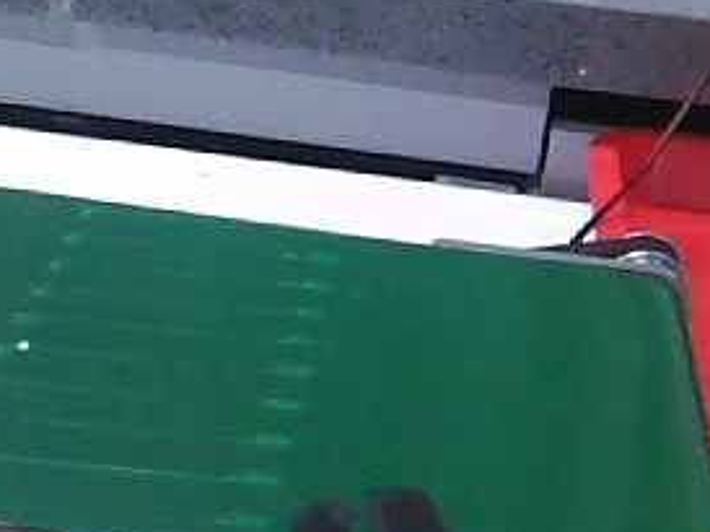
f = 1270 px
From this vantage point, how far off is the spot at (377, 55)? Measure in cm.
56.1 cm
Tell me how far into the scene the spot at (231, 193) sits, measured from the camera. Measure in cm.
56.6 cm
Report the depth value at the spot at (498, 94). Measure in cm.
57.2 cm
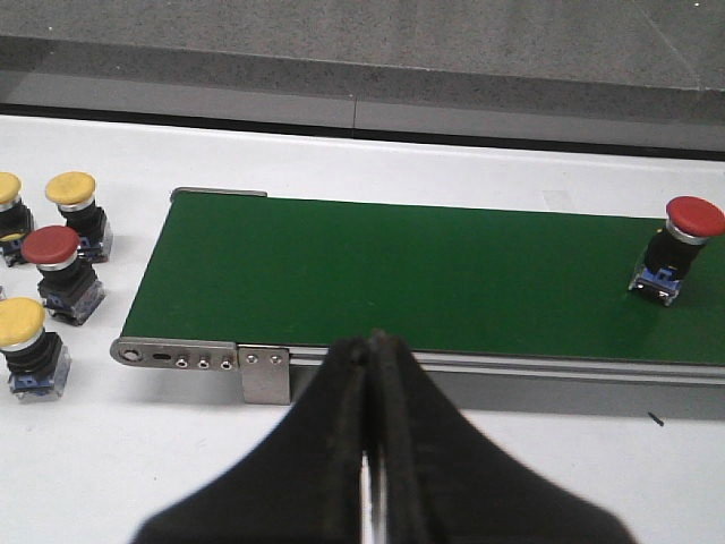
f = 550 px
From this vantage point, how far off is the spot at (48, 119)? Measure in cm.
63.7 cm
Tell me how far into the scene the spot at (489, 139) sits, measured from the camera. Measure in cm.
66.2 cm
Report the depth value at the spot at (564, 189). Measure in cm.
61.7 cm
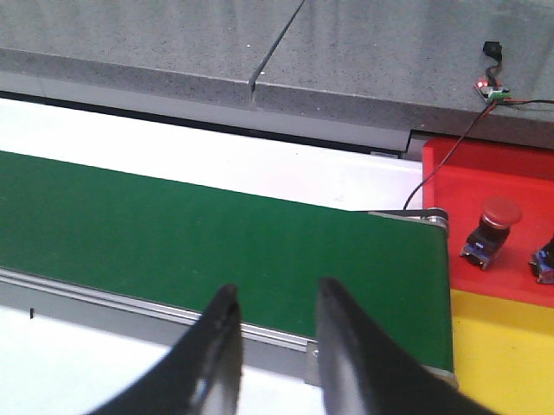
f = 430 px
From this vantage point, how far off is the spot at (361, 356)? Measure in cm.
7.5 cm
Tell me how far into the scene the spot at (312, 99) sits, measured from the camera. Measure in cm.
57.2 cm
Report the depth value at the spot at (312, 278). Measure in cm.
37.5 cm
